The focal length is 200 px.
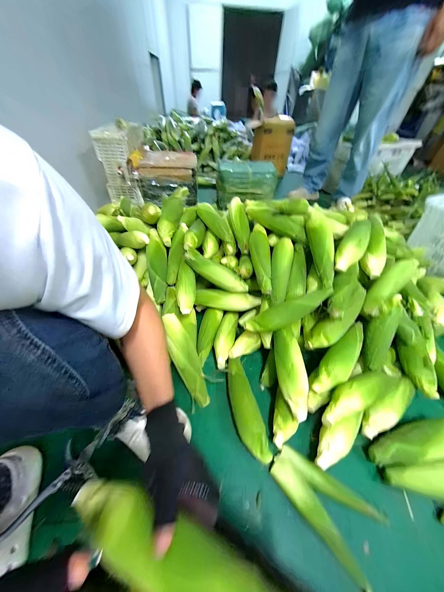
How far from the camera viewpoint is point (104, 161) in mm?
1041

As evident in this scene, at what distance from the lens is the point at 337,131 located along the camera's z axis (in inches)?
52.53

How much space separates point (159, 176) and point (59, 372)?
1.184 meters

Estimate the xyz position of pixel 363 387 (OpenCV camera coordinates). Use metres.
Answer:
(0.342, 0.221, 0.473)

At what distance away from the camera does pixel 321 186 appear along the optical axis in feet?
5.129

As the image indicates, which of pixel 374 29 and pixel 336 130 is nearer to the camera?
pixel 374 29

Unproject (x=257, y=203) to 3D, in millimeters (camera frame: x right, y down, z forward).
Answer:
(127, -330, 697)

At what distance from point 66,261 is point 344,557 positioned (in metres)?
0.651

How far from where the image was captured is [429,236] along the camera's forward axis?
2.978ft

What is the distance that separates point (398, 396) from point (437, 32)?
1.543 m

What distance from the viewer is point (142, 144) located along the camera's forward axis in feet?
4.309

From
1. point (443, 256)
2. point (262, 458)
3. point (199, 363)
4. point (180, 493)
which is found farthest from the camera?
point (443, 256)

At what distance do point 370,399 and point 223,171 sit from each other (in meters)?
1.435

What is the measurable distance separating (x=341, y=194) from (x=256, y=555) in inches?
73.33

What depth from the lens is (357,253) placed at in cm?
52.5

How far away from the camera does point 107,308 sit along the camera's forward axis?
216 millimetres

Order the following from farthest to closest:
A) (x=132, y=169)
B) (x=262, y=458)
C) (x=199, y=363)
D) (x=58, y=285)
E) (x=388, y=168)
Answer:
(x=388, y=168) > (x=132, y=169) > (x=199, y=363) > (x=262, y=458) > (x=58, y=285)

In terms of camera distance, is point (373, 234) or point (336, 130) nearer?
point (373, 234)

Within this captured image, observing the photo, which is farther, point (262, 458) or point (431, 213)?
point (431, 213)

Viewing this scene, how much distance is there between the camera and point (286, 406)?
480 millimetres

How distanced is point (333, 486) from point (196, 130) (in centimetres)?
262.7

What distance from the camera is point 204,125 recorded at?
1951 mm

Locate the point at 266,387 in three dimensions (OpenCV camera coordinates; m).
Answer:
(0.128, 0.262, 0.559)
